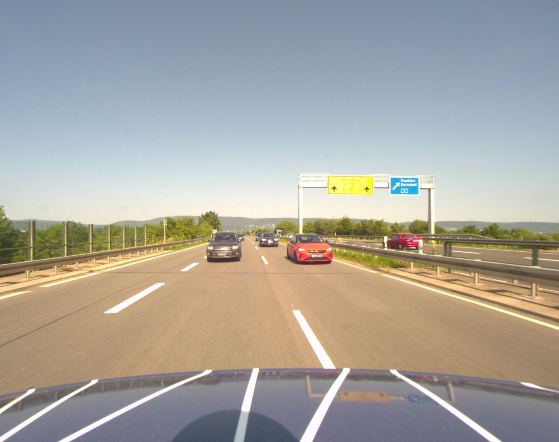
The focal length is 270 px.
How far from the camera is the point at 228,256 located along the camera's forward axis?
44.8 feet

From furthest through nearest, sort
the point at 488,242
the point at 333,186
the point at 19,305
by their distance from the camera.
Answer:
the point at 333,186 > the point at 488,242 > the point at 19,305

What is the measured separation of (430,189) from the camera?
108 ft

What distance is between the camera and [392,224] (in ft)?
163

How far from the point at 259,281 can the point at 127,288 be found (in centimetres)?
419

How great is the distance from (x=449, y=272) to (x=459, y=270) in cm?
32

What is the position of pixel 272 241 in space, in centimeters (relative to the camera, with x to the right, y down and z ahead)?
(-85, 228, 2926)

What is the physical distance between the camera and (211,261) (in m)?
14.3

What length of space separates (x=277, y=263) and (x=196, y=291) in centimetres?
658

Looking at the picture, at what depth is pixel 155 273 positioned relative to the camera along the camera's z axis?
35.8ft

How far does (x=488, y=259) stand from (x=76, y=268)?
2138 centimetres

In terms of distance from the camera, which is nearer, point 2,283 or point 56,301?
point 56,301

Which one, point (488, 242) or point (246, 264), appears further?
point (488, 242)

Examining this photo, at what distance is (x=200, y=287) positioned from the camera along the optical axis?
26.2 feet

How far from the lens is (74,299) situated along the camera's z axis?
21.6 feet

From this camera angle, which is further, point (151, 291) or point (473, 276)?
point (151, 291)

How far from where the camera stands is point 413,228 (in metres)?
44.7

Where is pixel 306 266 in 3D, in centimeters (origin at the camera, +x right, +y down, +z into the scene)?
(120, 213, 1256)

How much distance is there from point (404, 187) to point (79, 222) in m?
44.5

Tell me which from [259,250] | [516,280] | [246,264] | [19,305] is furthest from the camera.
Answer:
[259,250]

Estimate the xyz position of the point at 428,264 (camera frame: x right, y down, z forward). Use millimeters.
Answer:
(4360, 1302, 8315)

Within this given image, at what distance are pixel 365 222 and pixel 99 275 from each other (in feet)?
170

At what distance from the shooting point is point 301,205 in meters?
30.5
